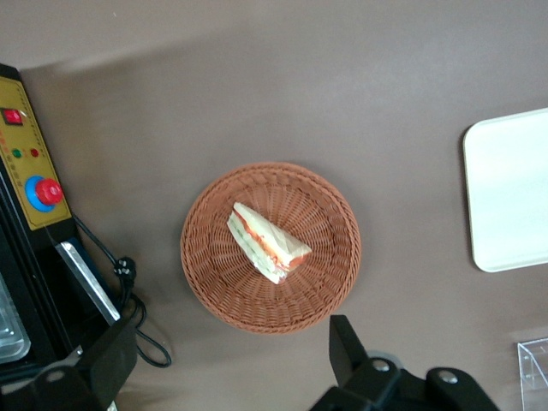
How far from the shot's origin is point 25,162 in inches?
19.77

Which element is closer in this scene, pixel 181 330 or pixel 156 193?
pixel 156 193

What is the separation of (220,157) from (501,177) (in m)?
0.480

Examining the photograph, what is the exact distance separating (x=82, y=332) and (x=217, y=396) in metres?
0.291

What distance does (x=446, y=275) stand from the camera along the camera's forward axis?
60.2 centimetres

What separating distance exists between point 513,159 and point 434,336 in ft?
1.141

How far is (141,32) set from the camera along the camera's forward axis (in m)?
0.535

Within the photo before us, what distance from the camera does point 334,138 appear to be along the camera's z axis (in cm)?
56.0

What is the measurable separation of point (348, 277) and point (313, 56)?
0.367m

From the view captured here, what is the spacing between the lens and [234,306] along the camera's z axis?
589mm

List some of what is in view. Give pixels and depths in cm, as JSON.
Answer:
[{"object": "basket", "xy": [215, 282], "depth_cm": 59.1}]

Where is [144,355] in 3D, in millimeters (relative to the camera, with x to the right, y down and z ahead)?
(-258, 285, 644)

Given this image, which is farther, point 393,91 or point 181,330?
point 181,330

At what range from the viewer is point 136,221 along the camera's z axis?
59.7cm

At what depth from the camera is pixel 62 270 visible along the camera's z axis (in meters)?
0.527

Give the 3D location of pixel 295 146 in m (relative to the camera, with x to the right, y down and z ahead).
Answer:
(0.033, -0.107, 0.564)

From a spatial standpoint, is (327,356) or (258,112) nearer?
(258,112)

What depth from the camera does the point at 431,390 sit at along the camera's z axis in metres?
0.097
